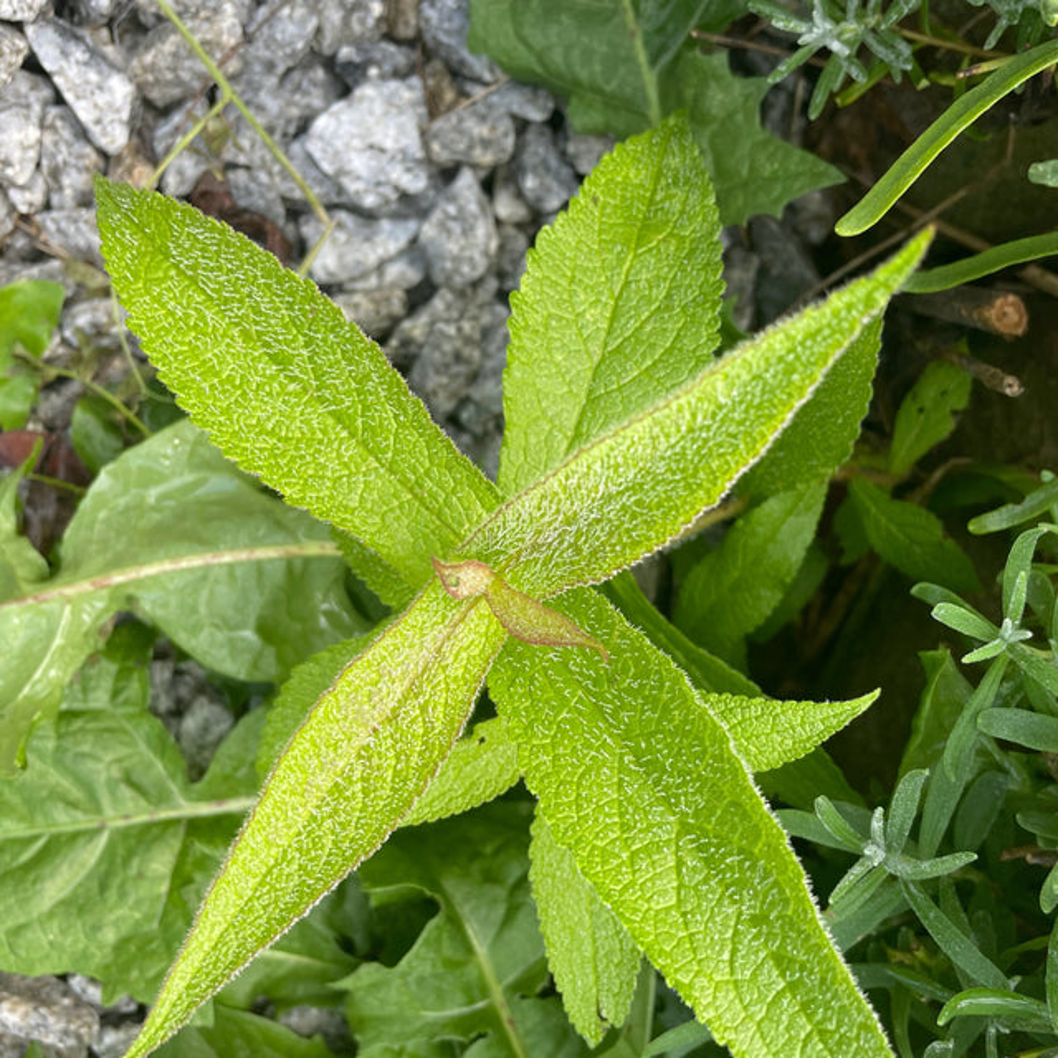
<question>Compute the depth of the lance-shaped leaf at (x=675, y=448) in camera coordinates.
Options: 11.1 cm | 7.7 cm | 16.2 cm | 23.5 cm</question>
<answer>23.5 cm</answer>
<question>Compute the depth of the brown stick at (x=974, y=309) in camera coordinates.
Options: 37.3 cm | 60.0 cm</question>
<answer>37.3 cm</answer>
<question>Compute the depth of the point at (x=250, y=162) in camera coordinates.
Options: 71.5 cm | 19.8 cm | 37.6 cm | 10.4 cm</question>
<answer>37.6 cm</answer>
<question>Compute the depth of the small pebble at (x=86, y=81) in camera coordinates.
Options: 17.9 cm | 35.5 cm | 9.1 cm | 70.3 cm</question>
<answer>35.5 cm</answer>
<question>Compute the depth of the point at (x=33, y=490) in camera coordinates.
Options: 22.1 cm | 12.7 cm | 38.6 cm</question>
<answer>38.6 cm</answer>
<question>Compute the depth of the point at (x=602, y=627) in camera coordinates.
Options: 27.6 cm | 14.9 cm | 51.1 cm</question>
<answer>27.6 cm</answer>
